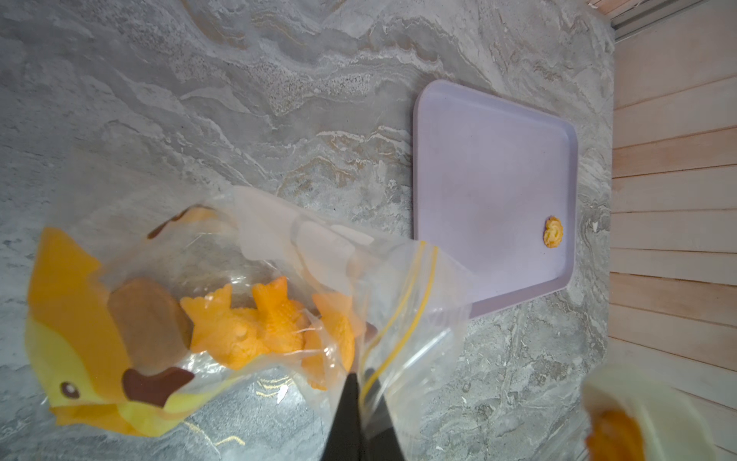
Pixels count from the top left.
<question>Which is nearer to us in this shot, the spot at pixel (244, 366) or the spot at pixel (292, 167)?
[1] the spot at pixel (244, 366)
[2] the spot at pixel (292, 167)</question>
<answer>1</answer>
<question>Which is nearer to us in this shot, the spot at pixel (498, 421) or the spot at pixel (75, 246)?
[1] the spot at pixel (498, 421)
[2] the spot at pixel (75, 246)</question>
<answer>2</answer>
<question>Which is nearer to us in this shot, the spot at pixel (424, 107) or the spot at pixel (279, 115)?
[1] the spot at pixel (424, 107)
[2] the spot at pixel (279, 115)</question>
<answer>2</answer>
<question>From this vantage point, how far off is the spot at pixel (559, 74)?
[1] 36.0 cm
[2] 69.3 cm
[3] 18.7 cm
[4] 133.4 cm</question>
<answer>1</answer>
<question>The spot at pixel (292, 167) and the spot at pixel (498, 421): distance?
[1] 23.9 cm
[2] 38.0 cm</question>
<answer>2</answer>
